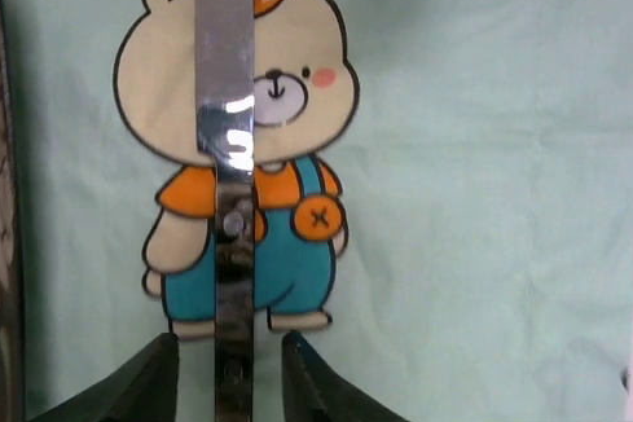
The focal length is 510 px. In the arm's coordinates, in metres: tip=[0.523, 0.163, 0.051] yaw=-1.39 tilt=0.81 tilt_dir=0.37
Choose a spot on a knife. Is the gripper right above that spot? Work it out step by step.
Knife: at (214, 56)
Where the gripper would land: (236, 333)
Error right in the picture ≈ -0.004 m
Error up in the picture ≈ 0.083 m
Picture right, in the arm's axes = (cos(yaw), sin(yaw)) = (cos(-1.39), sin(-1.39)) = (0.180, -0.984)
Picture up, in the arm's axes = (-sin(yaw), cos(yaw)) = (0.984, 0.180)
Move = error right · picture right + error up · picture up = -0.004 · (0.180, -0.984) + 0.083 · (0.984, 0.180) = (0.081, 0.019) m
New position = tip + move = (0.523, 0.163) + (0.081, 0.019) = (0.604, 0.182) m
Distance to move = √(0.081² + 0.019²) = 0.083 m
Lined up (within 0.02 m)? 0.083 ≥ 0.02, so no
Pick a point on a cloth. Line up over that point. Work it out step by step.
Cloth: at (491, 157)
Where the gripper would land: (236, 333)
Error right in the picture ≈ 0.073 m
Error up in the picture ≈ 0.052 m
Picture right, in the arm's axes = (cos(yaw), sin(yaw)) = (cos(-1.39), sin(-1.39)) = (0.180, -0.984)
Picture up, in the arm's axes = (-sin(yaw), cos(yaw)) = (0.984, 0.180)
Move = error right · picture right + error up · picture up = 0.073 · (0.180, -0.984) + 0.052 · (0.984, 0.180) = (0.064, -0.062) m
New position = tip + move = (0.523, 0.163) + (0.064, -0.062) = (0.587, 0.101) m
Distance to move = √(0.064² + (-0.062)²) = 0.089 m
Already lined up (within 0.02 m)? 0.089 ≥ 0.02, so no
